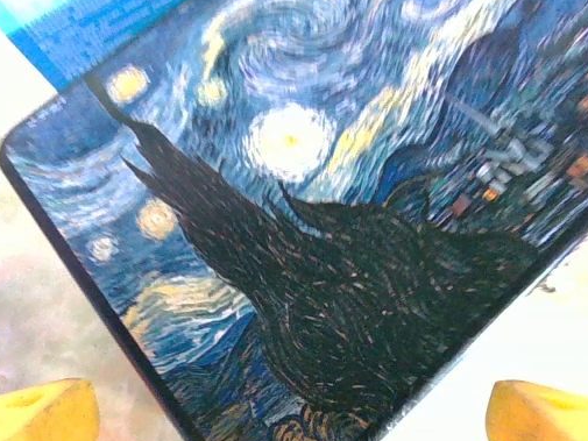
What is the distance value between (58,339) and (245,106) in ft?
0.530

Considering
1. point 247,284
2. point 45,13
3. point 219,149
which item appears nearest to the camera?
point 247,284

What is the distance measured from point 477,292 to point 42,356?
0.215 metres

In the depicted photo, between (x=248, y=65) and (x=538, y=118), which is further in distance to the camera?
(x=248, y=65)

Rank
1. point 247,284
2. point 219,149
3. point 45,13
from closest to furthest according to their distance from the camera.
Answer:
point 247,284 → point 219,149 → point 45,13

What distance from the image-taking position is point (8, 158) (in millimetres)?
177

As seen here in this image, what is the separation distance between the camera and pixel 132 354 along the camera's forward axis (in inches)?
5.59

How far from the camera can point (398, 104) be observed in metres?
0.164

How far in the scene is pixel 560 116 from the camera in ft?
0.506

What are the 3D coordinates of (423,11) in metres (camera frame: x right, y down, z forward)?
(0.050, -0.081, 0.179)

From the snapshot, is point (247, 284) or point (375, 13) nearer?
point (247, 284)

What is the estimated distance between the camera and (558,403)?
0.260ft

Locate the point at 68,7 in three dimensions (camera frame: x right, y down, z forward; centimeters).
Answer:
(-10.6, -10.0, 21.4)

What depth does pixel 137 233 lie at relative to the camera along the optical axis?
0.516 ft

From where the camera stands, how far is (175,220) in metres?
0.157

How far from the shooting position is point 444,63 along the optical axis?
0.553 feet

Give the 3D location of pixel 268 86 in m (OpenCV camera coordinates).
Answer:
(-0.010, -0.051, 0.175)

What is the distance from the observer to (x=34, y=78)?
1.018ft

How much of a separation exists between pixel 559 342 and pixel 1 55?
1.284 feet

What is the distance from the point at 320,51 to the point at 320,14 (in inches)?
0.76

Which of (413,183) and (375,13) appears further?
(375,13)

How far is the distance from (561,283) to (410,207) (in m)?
0.116

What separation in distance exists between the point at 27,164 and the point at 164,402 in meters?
0.107
